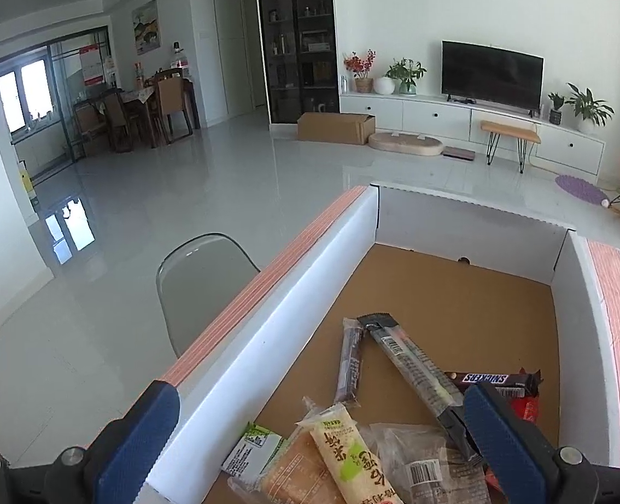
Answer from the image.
From where this photo was taken, how far away is the yellow-green pack @ (358,468) (meters)? Number only.
Answer:
0.172
Measure point (449,194) to the white-walled cardboard box @ (260,348), straight line. Answer in meters. Number only.
Answer:
0.338
Is the white-walled cardboard box @ (260,348) at less than 0.3 meters from the camera?
Answer:
yes
depth of the grey chair @ (200,277)
Answer in meters. Number only.
Answer:
0.713
Which is nearest the camera out of point (302,462) and the thin dark stick @ (350,362)?
Answer:
point (302,462)
Tell me the distance from the viewpoint to point (346,103). Answer in meters. Number only.
Answer:
2.857
What is the depth value of the long black stick pack @ (419,375) (meters)? Number only.
Answer:
0.272
